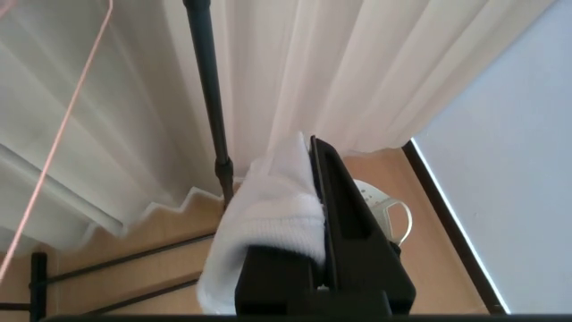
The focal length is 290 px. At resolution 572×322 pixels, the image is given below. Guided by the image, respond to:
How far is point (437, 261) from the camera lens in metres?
1.38

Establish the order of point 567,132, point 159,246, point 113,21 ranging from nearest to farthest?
point 113,21 < point 567,132 < point 159,246

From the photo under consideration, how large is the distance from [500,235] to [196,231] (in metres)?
1.26

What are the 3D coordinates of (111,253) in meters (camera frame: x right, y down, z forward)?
(-0.693, 0.369, 1.140)

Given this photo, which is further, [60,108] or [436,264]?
[436,264]

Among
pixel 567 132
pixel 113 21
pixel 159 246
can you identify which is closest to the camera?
pixel 113 21

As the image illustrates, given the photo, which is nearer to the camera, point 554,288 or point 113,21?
point 113,21

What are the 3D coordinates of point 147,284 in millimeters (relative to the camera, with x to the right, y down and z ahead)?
(-537, 483, 1116)

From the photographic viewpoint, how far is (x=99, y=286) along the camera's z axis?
3.563 ft

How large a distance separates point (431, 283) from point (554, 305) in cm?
42.3

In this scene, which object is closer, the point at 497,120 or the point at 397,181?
the point at 497,120

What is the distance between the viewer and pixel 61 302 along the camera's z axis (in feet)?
3.41

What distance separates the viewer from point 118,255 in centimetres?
114.2

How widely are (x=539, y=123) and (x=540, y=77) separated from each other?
0.15m

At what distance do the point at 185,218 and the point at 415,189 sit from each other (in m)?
1.20

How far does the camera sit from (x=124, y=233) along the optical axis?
1.18m

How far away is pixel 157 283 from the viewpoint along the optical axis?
3.688ft

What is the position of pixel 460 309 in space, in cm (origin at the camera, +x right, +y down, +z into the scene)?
(80.6, 67.4, 129.7)

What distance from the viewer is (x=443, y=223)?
57.01 inches

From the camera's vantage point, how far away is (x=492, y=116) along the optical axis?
1.03 meters

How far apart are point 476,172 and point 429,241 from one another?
448 mm

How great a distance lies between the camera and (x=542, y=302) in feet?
3.62

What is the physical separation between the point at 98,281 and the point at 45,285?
0.594ft
